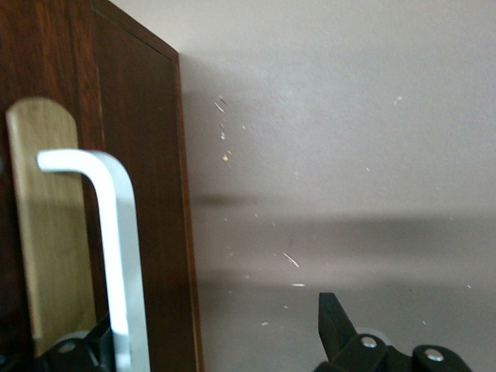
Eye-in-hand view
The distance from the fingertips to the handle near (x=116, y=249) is 76 mm.
